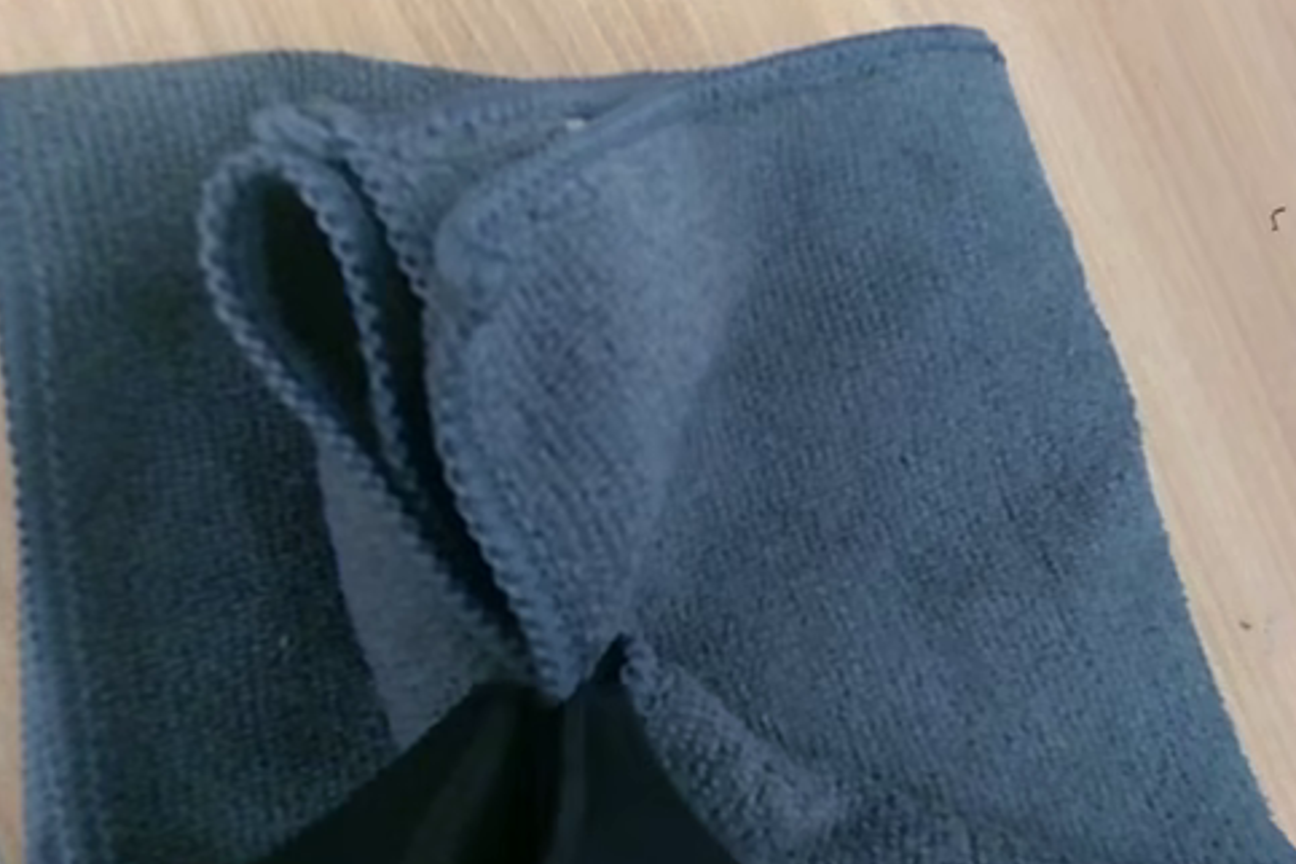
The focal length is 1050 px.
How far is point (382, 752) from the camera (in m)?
0.14
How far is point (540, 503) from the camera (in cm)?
12.4
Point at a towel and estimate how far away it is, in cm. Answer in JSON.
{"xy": [425, 387], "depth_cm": 12.4}
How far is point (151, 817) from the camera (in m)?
0.13
